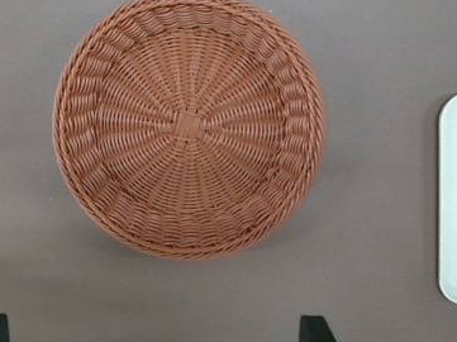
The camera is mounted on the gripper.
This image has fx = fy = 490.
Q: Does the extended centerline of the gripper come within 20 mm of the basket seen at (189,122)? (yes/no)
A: No.
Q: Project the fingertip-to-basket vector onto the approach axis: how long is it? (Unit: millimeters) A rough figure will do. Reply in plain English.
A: 415 mm from the fingertips.
